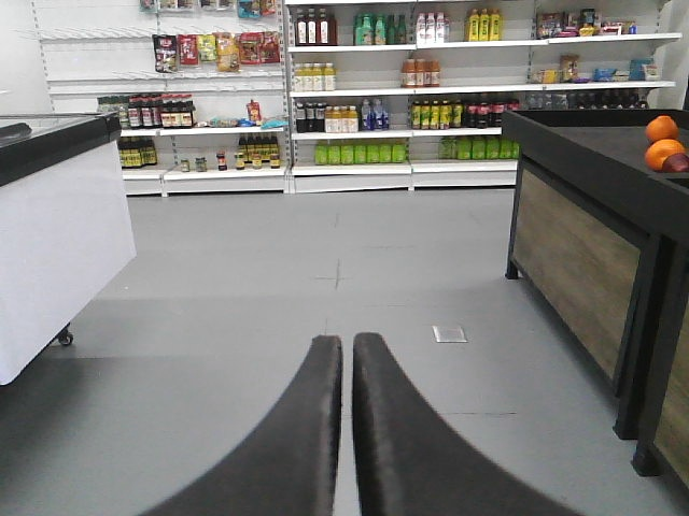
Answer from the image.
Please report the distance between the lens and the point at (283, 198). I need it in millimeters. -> 3865 mm
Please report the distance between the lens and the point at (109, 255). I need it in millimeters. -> 1746 mm
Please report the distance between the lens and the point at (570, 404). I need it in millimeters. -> 1605 mm
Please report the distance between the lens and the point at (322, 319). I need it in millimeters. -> 2140 mm
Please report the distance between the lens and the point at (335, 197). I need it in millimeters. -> 3857 mm
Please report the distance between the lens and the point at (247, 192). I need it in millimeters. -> 4015 mm
